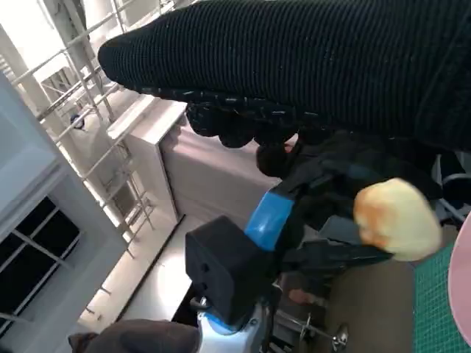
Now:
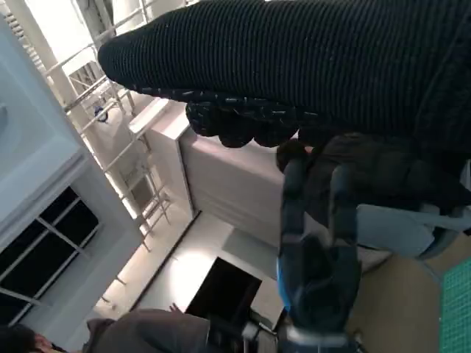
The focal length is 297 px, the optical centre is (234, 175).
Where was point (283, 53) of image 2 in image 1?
on the gripper
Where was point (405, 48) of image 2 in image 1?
on the gripper
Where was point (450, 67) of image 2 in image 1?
on the gripper
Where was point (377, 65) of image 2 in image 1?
on the gripper
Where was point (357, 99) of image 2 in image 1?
on the gripper
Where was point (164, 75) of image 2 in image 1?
on the gripper
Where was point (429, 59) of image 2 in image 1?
on the gripper
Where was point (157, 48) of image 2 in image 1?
on the gripper
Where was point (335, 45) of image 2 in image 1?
on the gripper
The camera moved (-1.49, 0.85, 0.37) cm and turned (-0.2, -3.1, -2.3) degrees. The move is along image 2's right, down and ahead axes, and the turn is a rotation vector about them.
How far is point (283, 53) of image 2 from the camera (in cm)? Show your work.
Same point in image 1: it moves with the camera, so can't triangulate
Depth by eye ≈ 6.1 cm
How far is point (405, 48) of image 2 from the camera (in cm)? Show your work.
Same point in image 1: it moves with the camera, so can't triangulate
Depth by eye ≈ 5.2 cm
